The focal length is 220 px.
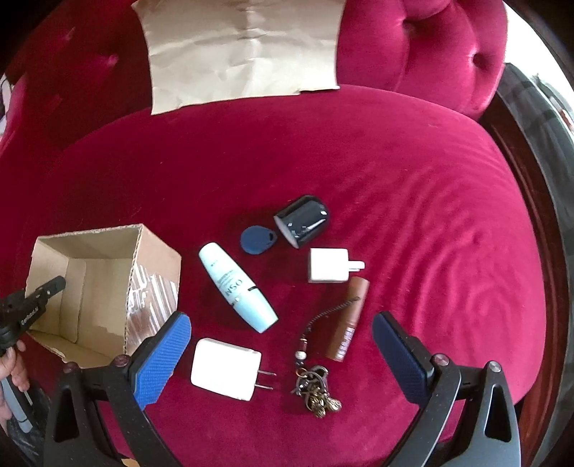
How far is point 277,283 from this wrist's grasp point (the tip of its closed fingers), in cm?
6.4

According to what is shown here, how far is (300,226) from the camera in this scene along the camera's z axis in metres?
0.173

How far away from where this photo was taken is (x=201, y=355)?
15.2 centimetres

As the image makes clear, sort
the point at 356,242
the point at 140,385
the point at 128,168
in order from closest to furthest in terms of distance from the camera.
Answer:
the point at 140,385 < the point at 356,242 < the point at 128,168

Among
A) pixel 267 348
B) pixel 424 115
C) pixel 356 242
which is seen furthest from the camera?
pixel 424 115

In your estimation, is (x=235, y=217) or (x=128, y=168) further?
(x=128, y=168)

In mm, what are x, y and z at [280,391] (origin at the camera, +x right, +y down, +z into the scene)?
(-3, 124, 163)

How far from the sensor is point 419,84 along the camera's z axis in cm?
27.6

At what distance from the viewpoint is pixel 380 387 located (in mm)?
161

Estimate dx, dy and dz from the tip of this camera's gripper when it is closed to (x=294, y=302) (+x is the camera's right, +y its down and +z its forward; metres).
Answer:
(0.008, 0.010, 0.058)

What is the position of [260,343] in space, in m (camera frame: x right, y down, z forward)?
(-0.020, 0.081, 0.177)

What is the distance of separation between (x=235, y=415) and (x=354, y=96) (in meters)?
0.436

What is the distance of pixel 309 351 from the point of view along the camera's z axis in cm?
17.5

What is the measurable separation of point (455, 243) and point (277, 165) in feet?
0.744

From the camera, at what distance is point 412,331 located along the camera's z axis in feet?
0.581

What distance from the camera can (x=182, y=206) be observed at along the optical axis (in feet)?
0.709

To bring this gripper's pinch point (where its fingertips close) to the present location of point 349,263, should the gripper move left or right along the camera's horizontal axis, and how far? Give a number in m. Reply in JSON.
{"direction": "right", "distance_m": 0.053}

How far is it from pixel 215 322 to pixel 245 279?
0.051 m

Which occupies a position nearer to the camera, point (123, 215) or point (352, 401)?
point (352, 401)

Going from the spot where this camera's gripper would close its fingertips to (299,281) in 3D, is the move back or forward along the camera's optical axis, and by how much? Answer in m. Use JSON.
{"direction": "forward", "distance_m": 0.064}

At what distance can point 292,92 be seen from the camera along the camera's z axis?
0.898 ft

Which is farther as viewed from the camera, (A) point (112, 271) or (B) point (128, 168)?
(B) point (128, 168)

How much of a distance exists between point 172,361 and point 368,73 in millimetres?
460

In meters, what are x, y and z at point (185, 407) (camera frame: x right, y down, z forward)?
(-0.094, 0.150, 0.154)

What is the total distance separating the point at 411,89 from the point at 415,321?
41.5 centimetres

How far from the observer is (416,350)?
0.231 ft
